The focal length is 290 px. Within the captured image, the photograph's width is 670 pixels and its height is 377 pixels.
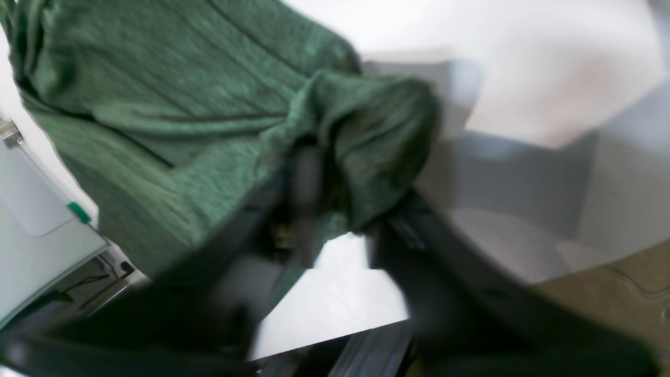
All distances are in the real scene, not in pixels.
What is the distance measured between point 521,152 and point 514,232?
0.031 metres

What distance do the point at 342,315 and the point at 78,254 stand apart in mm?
730

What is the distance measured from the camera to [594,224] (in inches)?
3.27

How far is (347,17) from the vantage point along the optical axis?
0.089 meters

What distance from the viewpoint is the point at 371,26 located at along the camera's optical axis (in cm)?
8.6

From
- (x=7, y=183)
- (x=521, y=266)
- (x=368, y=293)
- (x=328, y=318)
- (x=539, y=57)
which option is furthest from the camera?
(x=7, y=183)

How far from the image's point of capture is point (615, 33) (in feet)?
0.194

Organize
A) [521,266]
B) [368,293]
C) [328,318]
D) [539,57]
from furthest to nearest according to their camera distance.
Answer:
[328,318], [368,293], [521,266], [539,57]

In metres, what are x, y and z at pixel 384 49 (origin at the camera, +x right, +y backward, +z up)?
(0.015, -0.087, 0.042)

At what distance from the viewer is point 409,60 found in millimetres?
85

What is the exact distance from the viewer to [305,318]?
0.252 m

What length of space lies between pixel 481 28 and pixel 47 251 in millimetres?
862

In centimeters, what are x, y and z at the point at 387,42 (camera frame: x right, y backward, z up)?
(1.5, -8.6, 4.4)

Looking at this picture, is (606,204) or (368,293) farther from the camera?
(368,293)

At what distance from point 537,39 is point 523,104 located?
1.6 centimetres

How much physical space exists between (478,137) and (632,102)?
0.110 ft

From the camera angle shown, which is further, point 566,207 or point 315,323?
point 315,323

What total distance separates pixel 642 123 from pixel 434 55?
0.168 ft

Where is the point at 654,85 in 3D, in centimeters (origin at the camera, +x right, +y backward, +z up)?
(6.9, -6.0, 2.2)

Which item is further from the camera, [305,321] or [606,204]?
[305,321]

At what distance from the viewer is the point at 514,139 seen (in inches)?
3.23

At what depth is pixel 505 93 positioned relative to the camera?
77 mm

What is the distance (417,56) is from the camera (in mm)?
83
